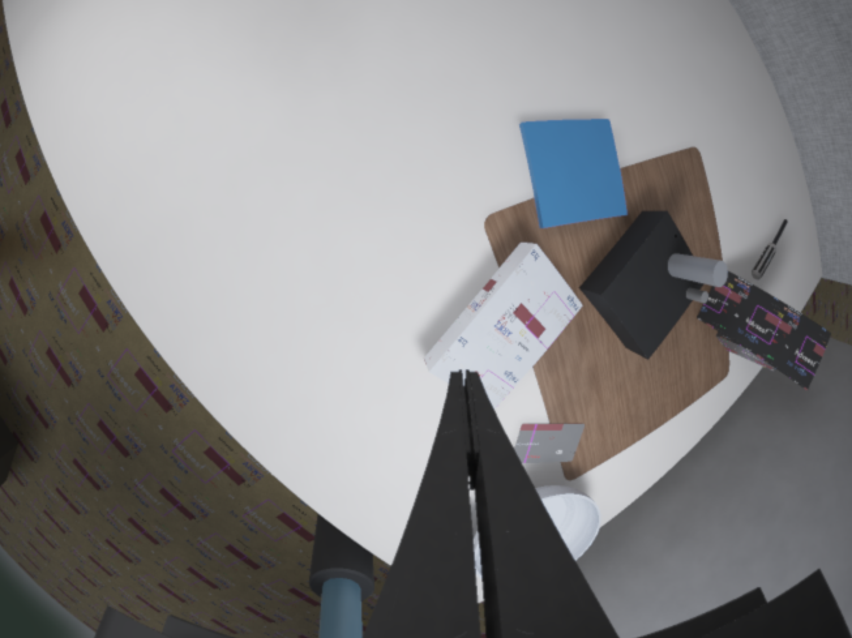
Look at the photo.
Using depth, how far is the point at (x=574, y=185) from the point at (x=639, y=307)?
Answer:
about 136mm
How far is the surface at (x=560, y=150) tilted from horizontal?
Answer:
about 0°
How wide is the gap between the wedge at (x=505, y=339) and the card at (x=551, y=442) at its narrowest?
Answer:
about 40mm
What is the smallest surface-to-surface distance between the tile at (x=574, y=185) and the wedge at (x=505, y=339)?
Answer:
about 24mm
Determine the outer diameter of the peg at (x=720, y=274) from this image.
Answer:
about 24mm
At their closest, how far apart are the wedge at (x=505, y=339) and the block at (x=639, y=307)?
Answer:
about 9mm
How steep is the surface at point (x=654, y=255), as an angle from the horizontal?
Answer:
about 0°
